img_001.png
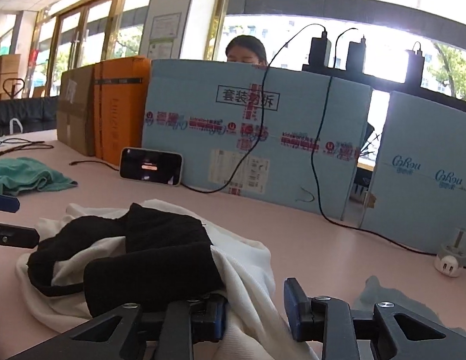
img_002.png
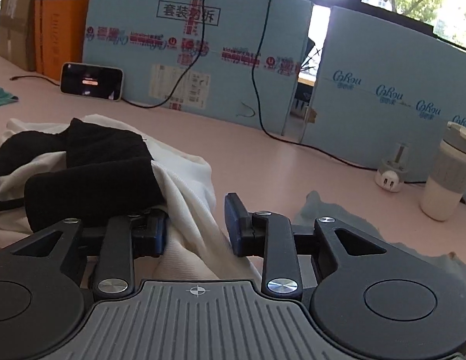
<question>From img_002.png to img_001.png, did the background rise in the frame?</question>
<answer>No</answer>
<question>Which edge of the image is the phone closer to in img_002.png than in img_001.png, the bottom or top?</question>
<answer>Top</answer>
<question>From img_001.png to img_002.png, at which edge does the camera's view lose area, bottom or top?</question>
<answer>Top</answer>
